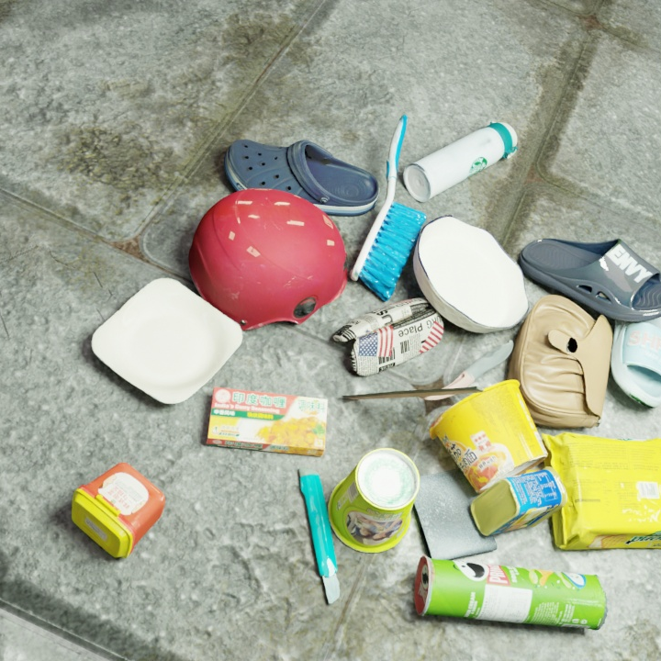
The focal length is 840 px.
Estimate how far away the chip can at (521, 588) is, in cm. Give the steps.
Edges: (414, 583), (606, 602)
Physical size across the line of sight ≈ 24.4 cm
Size in the image = √((606 - 414)² + (602 - 583)²) = 193 px
Distance from the camera = focal length · physical size / size in the image = 840 · 24.4 / 193 = 106.2 cm
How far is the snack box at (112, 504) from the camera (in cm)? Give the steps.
Edges: (81, 485), (142, 537)
Physical size across the line of sight ≈ 9.6 cm
Size in the image = √((142 - 81)² + (537 - 485)²) = 80 px
Distance from the camera = focal length · physical size / size in the image = 840 · 9.6 / 80 = 100.8 cm
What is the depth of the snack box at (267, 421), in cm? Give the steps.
Edges: (209, 415), (325, 428)
Physical size across the line of sight ≈ 15.8 cm
Size in the image = √((325 - 209)² + (428 - 415)²) = 117 px
Distance from the camera = focal length · physical size / size in the image = 840 · 15.8 / 117 = 113.4 cm
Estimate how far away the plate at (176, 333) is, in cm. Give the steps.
Edges: (123, 304), (211, 379)
Physical size across the line of sight ≈ 15.9 cm
Size in the image = √((211 - 123)² + (379 - 304)²) = 116 px
Distance from the camera = focal length · physical size / size in the image = 840 · 15.9 / 116 = 115.1 cm
